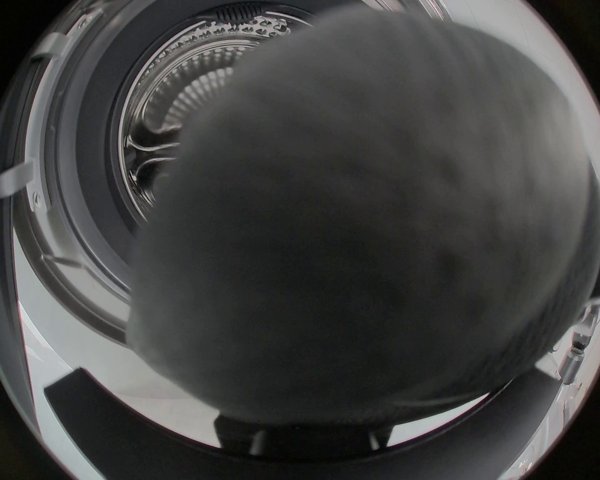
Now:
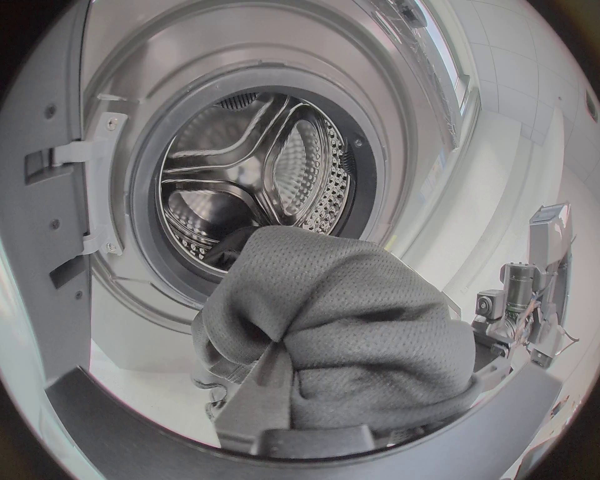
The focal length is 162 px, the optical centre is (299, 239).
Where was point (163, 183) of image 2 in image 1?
[146, 163]
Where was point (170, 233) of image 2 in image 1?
[129, 196]
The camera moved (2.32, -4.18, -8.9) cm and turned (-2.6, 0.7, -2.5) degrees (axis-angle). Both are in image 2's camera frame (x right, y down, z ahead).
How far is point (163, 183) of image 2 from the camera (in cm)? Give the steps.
Same point in image 1: (146, 163)
Lens distortion: too large to triangulate
Depth ≈ 31.5 cm
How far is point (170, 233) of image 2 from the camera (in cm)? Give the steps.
Same point in image 1: (129, 196)
Lens distortion: too large to triangulate
Depth ≈ 18.7 cm
